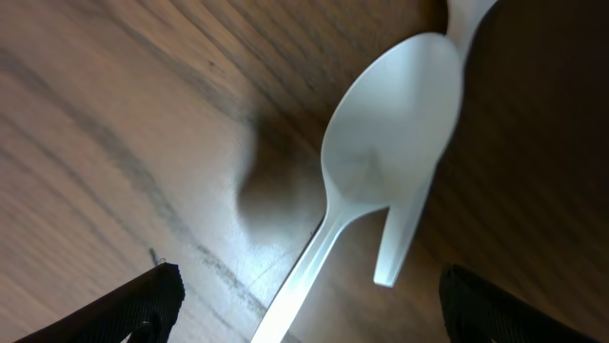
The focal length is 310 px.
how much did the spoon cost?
can't tell from the photo

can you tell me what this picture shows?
a close-up of a white spoon and another white handle crossing it on a brown wood-grain surface, with two dark gripper tips at the bottom edge.

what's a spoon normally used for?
it's for scooping, stirring or eating food.

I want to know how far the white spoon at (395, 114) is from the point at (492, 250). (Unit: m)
0.066

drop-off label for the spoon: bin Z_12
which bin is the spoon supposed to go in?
bin Z_12

